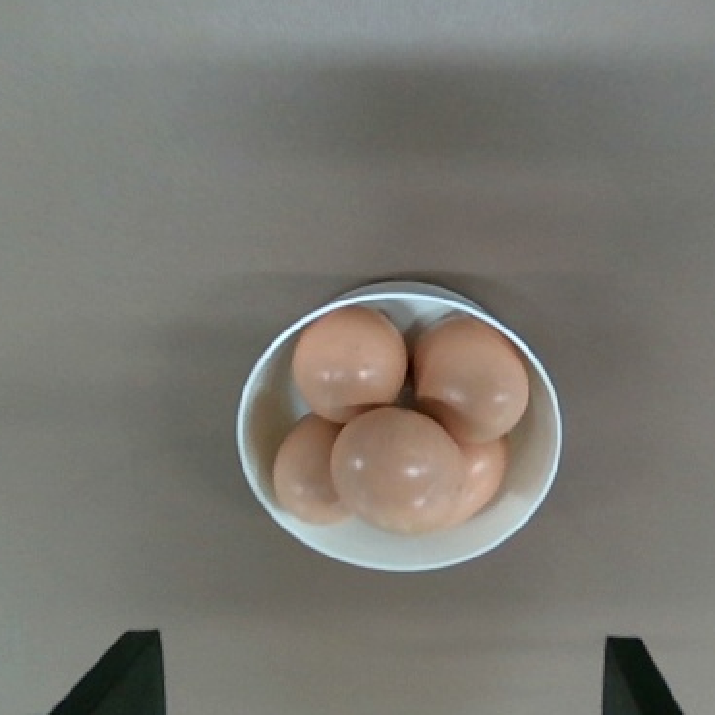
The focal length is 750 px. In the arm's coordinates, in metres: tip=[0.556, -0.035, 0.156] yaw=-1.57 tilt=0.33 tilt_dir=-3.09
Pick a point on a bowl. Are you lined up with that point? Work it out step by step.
Bowl: pixel (397, 557)
Going straight down, the gripper lands at: (399, 437)
Gap right in the picture: about -0.003 m
Gap up in the picture: about -0.069 m
Picture right, in the arm's axes = (cos(yaw), sin(yaw)) = (cos(-1.57), sin(-1.57)) = (0.001, -1.000)
Picture up, in the arm's axes = (-sin(yaw), cos(yaw)) = (1.000, 0.001)
Move = gap right * picture right + gap up * picture up = -0.003 * (0.001, -1.000) + (-0.069) * (1.000, 0.001) = (-0.069, 0.003) m
New position = tip + move = (0.556, -0.035) + (-0.069, 0.003) = (0.487, -0.032) m
Distance to move = sqrt((-0.069)^2 + 0.003^2) = 0.069 m
Lined up (within 0.02 m)? 0.069 >= 0.02, so no
